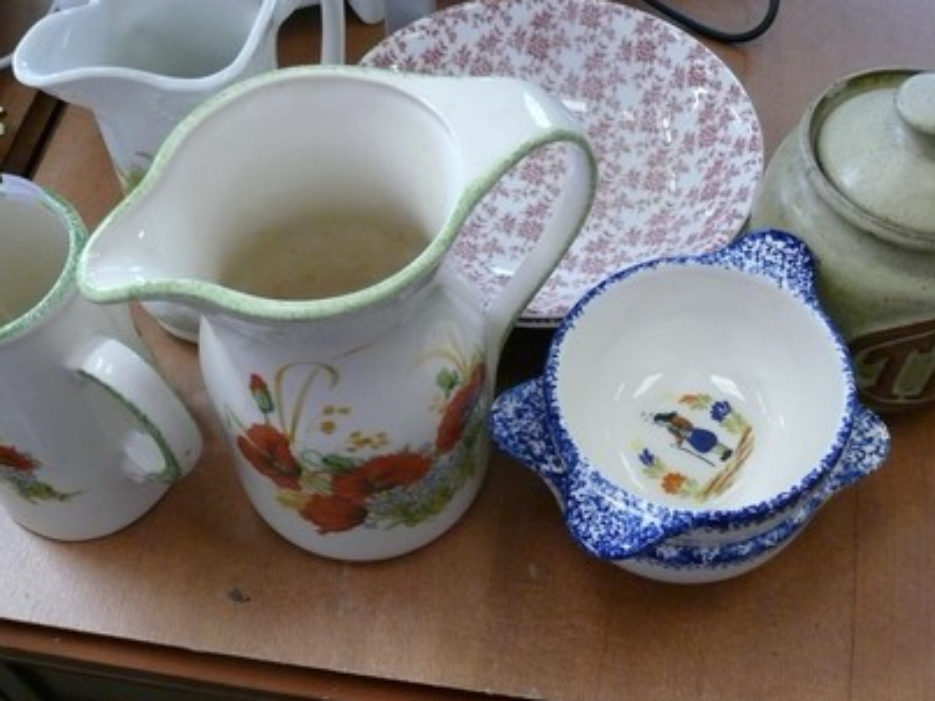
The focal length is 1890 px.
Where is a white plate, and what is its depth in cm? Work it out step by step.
Pixel: (627, 128)
Edge pixels: (428, 17), (734, 230)
Span in pixels = √((734 − 428)² + (230 − 17)²) = 373 px
Real span ≈ 19.4 cm
Distance from the camera = focal length × real span ÷ span in pixels = 1890 × 19.4 ÷ 373 = 98.3 cm
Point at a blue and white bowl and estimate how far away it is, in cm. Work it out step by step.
Pixel: (697, 412)
Edge pixels: (553, 486), (841, 337)
Span in pixels = √((841 − 553)² + (486 − 337)²) = 324 px
Real span ≈ 14.9 cm
Distance from the camera = focal length × real span ÷ span in pixels = 1890 × 14.9 ÷ 324 = 86.9 cm
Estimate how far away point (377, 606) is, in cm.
87.1
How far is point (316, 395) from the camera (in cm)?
77.2
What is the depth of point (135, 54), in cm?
90.2
